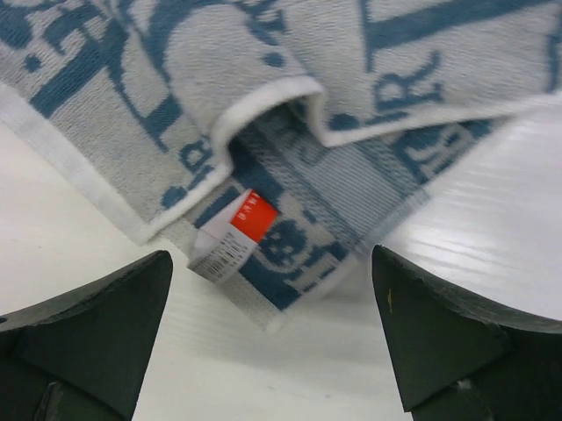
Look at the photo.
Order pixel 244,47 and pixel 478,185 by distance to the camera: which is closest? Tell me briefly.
Pretty sure it's pixel 244,47.
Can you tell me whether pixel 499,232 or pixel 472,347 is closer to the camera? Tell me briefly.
Pixel 472,347 is the nearer one.
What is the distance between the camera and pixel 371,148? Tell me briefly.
It's roughly 143 mm from the lens.
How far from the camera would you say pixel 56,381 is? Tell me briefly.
Pixel 56,381 sits about 74 mm away.
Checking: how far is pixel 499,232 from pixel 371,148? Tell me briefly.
About 68 mm apart.
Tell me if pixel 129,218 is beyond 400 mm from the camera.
no
